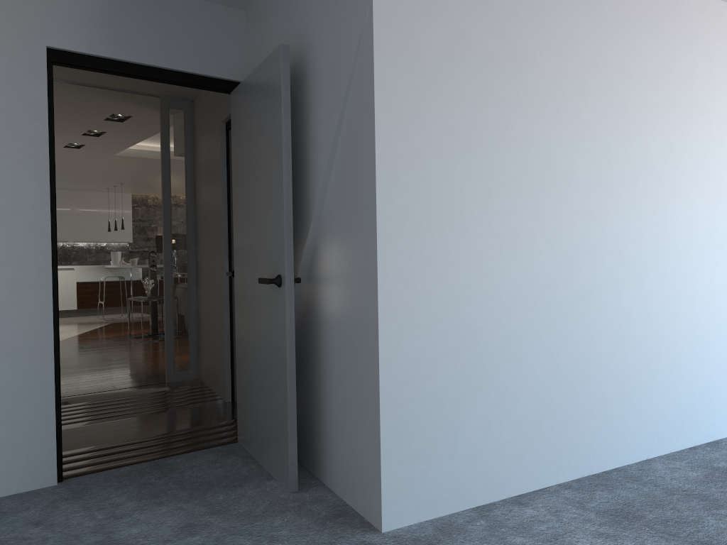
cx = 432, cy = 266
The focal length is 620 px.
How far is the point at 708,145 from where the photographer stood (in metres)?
3.50

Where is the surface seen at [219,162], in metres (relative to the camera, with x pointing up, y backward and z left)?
(0.79, -4.71, 1.60)

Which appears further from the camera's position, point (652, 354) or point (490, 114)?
point (652, 354)

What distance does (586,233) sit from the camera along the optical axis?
9.82 ft

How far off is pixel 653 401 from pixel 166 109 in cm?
460

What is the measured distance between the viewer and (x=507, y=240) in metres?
2.74

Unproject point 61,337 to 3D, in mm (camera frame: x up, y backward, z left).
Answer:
(-1013, -8892, 5280)

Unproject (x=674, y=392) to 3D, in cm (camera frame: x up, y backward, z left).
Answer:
(-68, -334, -129)

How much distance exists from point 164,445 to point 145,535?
4.14 feet

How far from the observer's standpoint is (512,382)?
2.75 metres

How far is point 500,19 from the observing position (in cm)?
271

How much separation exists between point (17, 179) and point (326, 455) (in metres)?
1.92

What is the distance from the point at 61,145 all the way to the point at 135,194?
5.85m

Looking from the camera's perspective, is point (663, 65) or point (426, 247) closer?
point (426, 247)

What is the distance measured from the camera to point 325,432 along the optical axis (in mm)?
2918

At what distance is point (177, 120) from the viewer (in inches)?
218

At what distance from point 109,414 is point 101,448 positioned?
87cm

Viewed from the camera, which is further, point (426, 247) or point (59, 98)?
point (59, 98)

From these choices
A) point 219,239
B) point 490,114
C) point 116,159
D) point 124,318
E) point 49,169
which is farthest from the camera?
point 124,318

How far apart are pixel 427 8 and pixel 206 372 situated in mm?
3898

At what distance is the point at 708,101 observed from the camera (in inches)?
138

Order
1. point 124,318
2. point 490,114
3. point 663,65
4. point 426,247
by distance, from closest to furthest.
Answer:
point 426,247
point 490,114
point 663,65
point 124,318

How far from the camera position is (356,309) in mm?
2577
